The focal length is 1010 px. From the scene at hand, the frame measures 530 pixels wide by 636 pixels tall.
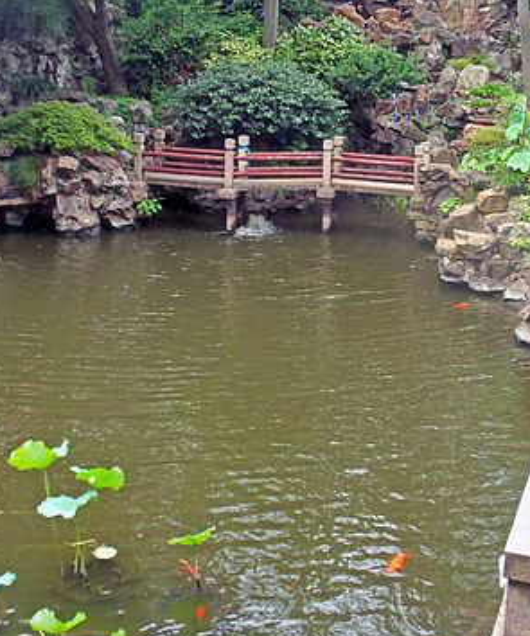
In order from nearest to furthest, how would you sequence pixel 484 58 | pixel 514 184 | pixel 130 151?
pixel 514 184, pixel 130 151, pixel 484 58

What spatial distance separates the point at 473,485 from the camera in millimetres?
8117

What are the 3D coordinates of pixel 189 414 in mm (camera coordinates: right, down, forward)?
(-721, 923, 9674)

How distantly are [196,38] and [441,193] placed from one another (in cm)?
739

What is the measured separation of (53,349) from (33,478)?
11.8 ft

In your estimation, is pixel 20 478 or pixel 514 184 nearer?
pixel 20 478

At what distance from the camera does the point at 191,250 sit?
1755 centimetres

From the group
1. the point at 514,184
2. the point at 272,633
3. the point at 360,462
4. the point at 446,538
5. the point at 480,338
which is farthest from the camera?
the point at 514,184

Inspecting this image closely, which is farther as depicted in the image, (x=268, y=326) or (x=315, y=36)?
(x=315, y=36)

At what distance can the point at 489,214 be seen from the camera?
1543 cm

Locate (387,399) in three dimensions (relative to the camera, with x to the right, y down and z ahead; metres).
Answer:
(1.24, 0.83, 10.13)

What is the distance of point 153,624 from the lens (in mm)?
6203

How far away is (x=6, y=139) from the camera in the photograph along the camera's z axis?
18.7 metres

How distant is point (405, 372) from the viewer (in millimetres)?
10983

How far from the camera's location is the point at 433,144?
738 inches

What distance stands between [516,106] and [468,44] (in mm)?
5707

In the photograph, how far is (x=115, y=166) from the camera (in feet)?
62.9

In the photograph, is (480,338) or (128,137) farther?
(128,137)

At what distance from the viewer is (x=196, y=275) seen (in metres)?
15.6

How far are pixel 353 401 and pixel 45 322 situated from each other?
15.0ft

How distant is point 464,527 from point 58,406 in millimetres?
4303

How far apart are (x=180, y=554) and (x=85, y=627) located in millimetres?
1039

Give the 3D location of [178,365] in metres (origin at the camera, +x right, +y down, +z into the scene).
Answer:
(-0.95, 0.53, 11.15)
